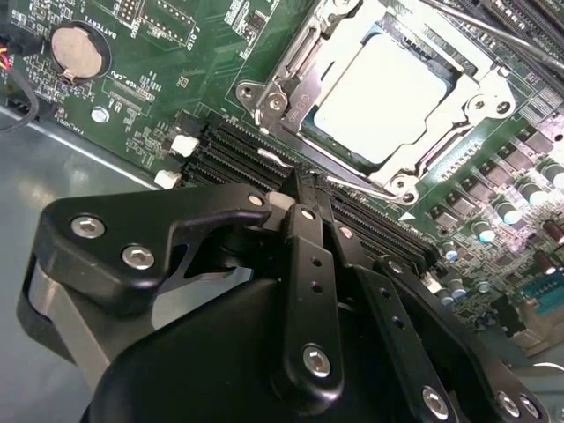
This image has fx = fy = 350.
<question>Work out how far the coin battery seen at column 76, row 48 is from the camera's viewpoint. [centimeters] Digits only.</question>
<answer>13.9</answer>
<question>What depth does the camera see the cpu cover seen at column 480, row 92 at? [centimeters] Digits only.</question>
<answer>14.1</answer>
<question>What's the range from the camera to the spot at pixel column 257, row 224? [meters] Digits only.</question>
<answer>0.108</answer>
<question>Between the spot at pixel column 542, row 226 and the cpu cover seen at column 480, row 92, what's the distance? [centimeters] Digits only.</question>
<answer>8.9</answer>
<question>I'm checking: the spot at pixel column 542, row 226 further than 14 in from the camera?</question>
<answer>No</answer>
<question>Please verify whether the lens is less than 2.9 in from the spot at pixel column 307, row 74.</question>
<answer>No</answer>
